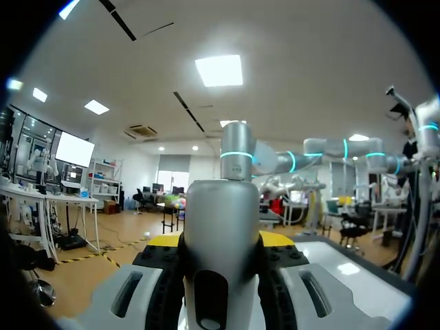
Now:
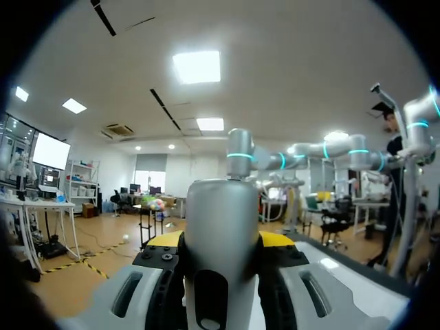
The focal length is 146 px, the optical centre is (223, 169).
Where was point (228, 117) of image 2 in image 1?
[251, 120]
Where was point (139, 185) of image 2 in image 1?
[162, 185]
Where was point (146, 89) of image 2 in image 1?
[168, 92]
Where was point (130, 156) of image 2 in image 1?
[153, 156]
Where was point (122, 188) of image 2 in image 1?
[144, 187]
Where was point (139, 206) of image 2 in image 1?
[163, 204]
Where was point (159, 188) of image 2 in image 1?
[182, 188]
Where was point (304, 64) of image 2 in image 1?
[323, 66]
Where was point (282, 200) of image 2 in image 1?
[303, 203]
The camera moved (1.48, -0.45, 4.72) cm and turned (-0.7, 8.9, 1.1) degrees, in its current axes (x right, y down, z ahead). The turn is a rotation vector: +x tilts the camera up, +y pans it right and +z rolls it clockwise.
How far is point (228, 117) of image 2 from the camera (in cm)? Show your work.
Match in image 1: (251, 120)
Lens distortion: small
Without the rotation = (251, 120) rotated by (0.7, -8.9, -1.1) degrees = (227, 119)
Parallax in y = 119 − 117 = 2 px, too small to triangulate
Depth by eye ≈ 315.4 cm
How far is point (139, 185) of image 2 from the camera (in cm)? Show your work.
Match in image 1: (162, 185)
Lens distortion: too large to triangulate
Depth by eye ≈ 528.7 cm
